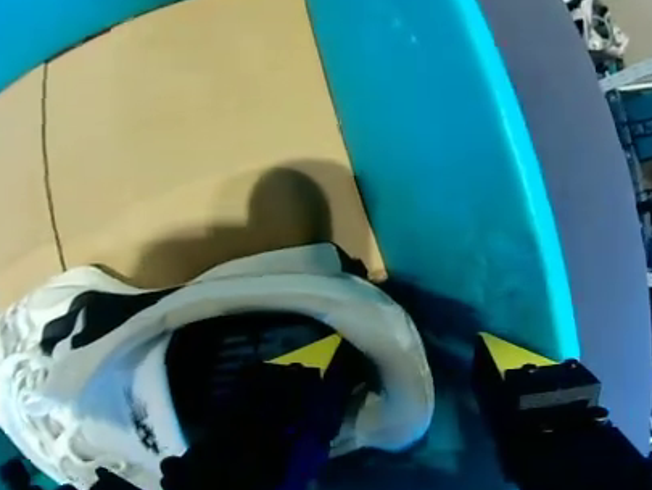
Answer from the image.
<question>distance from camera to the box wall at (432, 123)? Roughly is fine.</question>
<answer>I'd estimate 11 cm.</answer>
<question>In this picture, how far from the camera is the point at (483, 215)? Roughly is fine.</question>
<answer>About 10 cm.</answer>
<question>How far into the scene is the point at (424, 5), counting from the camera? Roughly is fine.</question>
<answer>It's roughly 9 cm from the lens.</answer>
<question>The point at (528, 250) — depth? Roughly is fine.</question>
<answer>It's about 8 cm away.</answer>
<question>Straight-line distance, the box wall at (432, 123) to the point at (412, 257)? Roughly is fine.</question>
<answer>approx 8 cm</answer>
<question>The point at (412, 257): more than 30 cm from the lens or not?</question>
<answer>No.</answer>
